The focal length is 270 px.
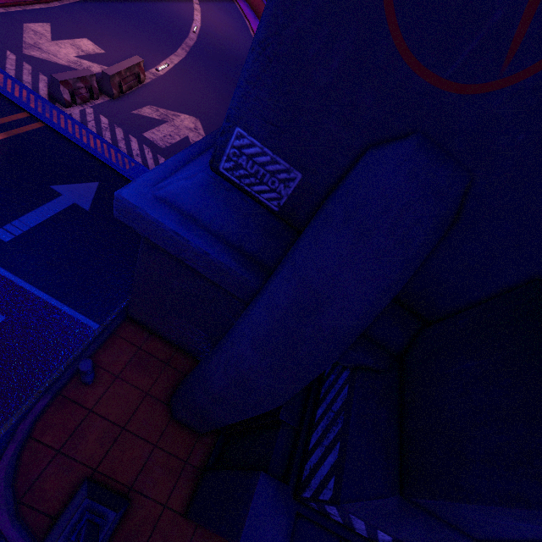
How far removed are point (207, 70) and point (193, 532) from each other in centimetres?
1950

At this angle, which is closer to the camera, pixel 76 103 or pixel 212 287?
pixel 212 287

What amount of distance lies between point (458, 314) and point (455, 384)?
924 mm

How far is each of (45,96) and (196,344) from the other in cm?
984

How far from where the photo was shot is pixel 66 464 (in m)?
4.62

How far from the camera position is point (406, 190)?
101 inches

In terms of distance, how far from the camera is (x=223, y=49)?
60.2ft

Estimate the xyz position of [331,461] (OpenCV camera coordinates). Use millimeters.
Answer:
(737, 2325, 3299)

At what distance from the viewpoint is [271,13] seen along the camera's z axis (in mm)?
2250

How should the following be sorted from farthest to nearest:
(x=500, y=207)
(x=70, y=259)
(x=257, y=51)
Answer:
(x=70, y=259)
(x=500, y=207)
(x=257, y=51)

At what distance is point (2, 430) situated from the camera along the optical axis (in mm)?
4621

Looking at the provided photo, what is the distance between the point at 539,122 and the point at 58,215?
9.08m

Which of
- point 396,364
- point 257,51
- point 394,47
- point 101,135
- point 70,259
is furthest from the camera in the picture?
point 101,135

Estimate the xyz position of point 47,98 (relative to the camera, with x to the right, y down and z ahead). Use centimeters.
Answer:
(-737, -569, 895)

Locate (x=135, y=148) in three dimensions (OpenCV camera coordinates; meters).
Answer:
(-4.81, -4.33, 9.59)

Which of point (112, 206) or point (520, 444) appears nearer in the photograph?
point (520, 444)

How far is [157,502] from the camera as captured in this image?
490cm

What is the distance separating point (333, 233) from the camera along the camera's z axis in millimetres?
2660

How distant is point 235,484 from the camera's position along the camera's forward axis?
394 centimetres

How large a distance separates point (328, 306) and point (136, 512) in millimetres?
5186

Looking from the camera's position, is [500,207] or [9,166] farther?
[9,166]

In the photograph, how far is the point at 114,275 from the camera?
6895 millimetres

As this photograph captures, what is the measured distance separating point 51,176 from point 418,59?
911 centimetres
